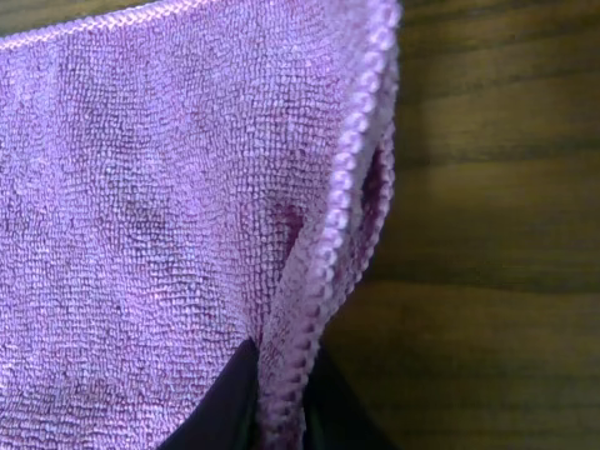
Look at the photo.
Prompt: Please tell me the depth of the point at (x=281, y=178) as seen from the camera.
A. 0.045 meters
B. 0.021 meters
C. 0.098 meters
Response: C. 0.098 meters

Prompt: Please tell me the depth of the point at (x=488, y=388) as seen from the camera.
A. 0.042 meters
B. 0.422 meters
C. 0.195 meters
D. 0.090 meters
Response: D. 0.090 meters

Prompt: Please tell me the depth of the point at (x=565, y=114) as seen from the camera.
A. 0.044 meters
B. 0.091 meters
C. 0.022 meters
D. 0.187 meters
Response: B. 0.091 meters

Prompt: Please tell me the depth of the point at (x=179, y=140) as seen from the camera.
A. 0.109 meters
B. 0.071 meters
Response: A. 0.109 meters

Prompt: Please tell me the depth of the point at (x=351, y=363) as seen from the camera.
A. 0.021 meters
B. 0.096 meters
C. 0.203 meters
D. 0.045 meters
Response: B. 0.096 meters

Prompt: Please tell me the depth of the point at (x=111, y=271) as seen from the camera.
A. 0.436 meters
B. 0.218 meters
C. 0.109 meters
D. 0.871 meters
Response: C. 0.109 meters

